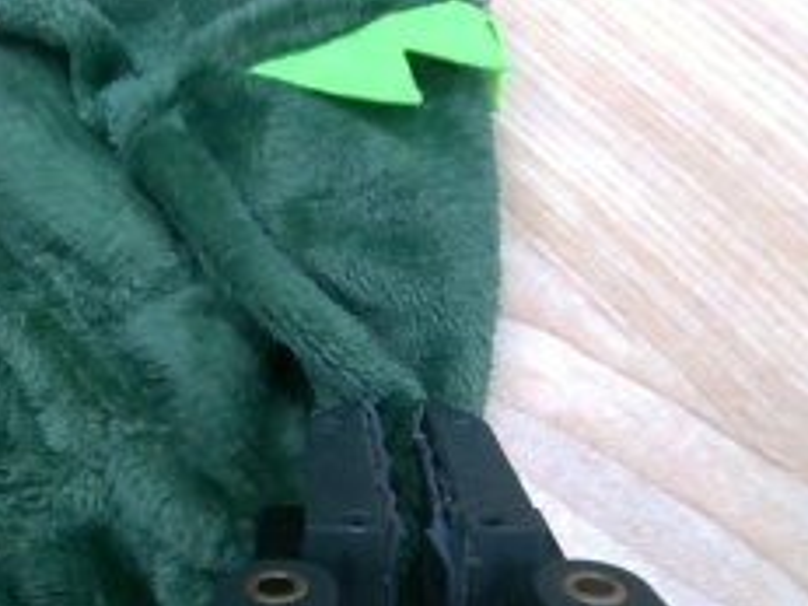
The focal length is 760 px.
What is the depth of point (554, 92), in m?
0.137
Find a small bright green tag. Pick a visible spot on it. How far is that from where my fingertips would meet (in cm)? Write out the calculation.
Where the fingertips would meet: pixel (387, 460), depth ≈ 11.2 cm
Small bright green tag: pixel (351, 68), depth ≈ 10.1 cm
Forward = object depth − fingertip depth = 10.1 − 11.2 = -1.1 cm
Right of the fingertips ≈ -0.6 cm
Down from the fingertips ≈ -5.3 cm
Distance = √(forward² + right² + down²) = √((-1.1)² + (-0.6)² + (-5.3)²) = 5.4 cm
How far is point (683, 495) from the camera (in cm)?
11.5
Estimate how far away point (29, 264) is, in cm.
10.0
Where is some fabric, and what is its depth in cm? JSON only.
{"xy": [89, 250], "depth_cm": 10.0}
